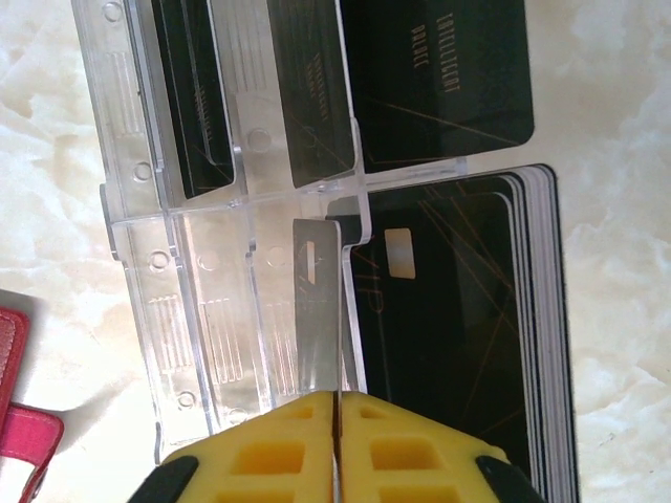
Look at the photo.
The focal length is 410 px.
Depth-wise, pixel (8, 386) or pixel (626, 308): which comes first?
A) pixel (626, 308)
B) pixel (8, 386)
B)
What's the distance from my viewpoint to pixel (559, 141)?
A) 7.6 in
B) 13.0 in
A)
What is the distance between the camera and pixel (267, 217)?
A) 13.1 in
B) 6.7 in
B)
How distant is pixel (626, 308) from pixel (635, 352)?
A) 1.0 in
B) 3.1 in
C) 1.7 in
A)
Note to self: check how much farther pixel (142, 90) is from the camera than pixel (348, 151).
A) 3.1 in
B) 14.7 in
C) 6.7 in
A)
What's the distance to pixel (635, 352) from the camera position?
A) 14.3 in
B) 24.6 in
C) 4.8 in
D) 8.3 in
D)
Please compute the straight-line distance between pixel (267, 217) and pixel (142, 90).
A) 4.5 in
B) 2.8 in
B)
